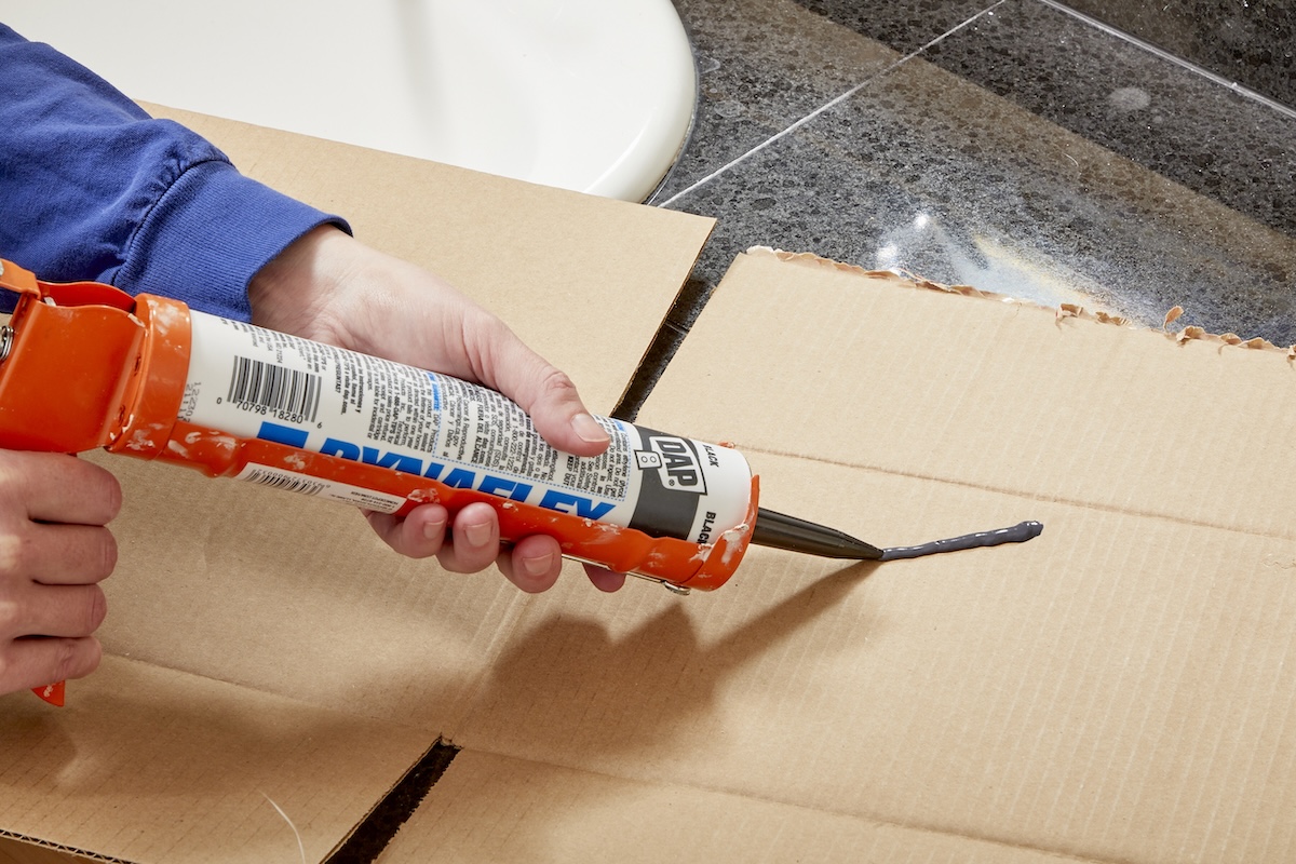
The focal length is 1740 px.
Give the depth of pixel (x=1211, y=669) relative to the camera. roughly 672 mm
The caulk tube seen at (x=458, y=446) is how far from pixel (x=784, y=590)? roughly 162 mm
Judging from the image, how far is pixel (x=507, y=727) from pixel (x=190, y=226)? roughly 248 mm
Compute the depth of the caulk tube seen at (x=458, y=446) in camera coordinates. roughly 615 mm
